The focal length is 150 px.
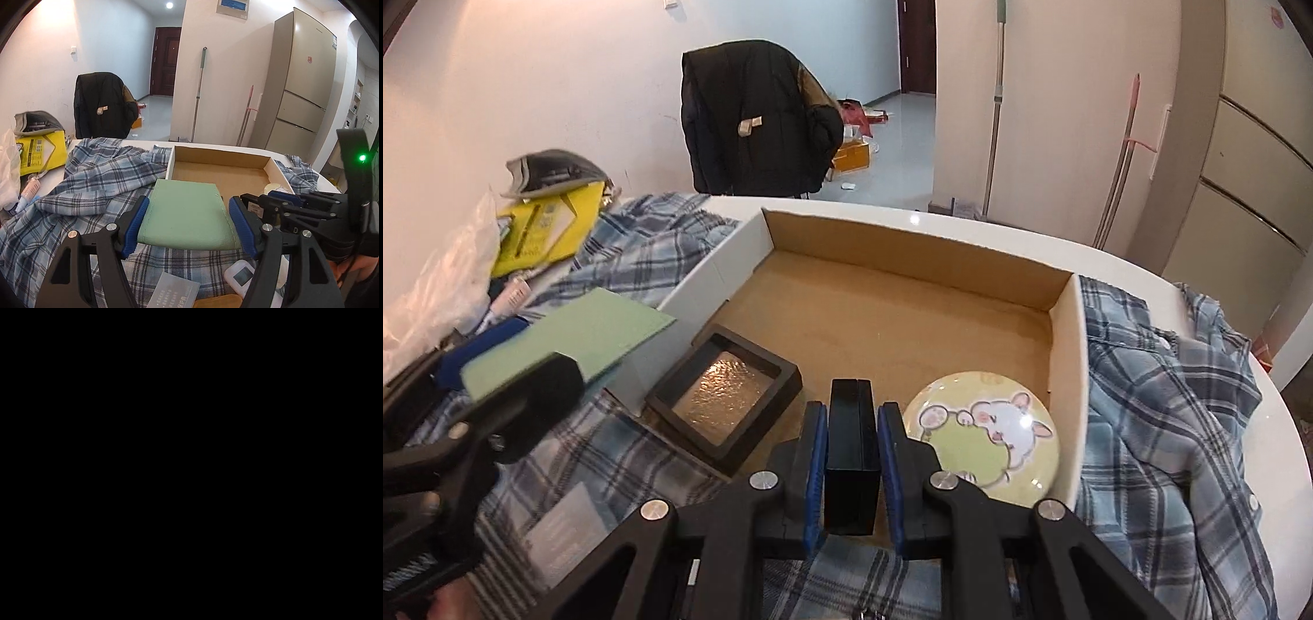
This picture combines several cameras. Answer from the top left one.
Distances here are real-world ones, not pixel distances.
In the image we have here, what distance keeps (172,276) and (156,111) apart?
3029 mm

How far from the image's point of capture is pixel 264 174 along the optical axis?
329mm

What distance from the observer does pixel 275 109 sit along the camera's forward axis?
103.4cm

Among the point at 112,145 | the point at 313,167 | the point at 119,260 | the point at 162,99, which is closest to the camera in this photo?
the point at 119,260

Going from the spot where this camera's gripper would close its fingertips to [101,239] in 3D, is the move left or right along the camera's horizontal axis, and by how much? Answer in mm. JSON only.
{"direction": "left", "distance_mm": 47}

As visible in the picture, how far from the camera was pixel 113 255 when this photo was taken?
2.01 inches

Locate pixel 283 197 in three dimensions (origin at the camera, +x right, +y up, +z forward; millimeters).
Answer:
(131, -52, 167)

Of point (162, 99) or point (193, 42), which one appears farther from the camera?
point (162, 99)

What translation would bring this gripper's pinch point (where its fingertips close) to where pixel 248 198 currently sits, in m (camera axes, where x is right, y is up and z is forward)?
(0.090, -0.025, 0.073)

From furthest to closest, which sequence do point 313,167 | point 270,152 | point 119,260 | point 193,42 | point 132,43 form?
point 132,43, point 313,167, point 193,42, point 270,152, point 119,260

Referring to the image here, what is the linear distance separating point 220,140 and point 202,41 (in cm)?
114.9

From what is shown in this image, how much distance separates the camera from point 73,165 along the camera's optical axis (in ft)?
0.83

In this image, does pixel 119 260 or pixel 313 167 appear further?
pixel 313 167

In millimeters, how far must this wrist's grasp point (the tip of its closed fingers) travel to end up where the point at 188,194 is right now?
11

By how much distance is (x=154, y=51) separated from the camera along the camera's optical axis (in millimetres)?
3196

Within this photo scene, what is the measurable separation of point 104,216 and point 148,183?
107 mm

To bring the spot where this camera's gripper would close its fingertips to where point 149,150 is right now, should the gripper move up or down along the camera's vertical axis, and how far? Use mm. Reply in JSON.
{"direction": "up", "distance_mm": 58}

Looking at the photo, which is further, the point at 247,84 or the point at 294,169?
the point at 247,84

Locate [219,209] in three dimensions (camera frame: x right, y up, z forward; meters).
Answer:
(0.027, -0.044, 0.124)

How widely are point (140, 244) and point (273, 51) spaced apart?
5.598 feet

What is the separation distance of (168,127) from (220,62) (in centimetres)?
131.1

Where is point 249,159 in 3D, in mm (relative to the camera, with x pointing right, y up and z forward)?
(145, 1, 326)

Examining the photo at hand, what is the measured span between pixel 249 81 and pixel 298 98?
1.912 feet

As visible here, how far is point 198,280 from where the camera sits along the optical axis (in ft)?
0.46

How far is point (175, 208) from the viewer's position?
117mm

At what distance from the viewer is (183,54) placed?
1201mm

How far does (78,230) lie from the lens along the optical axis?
6.30 inches
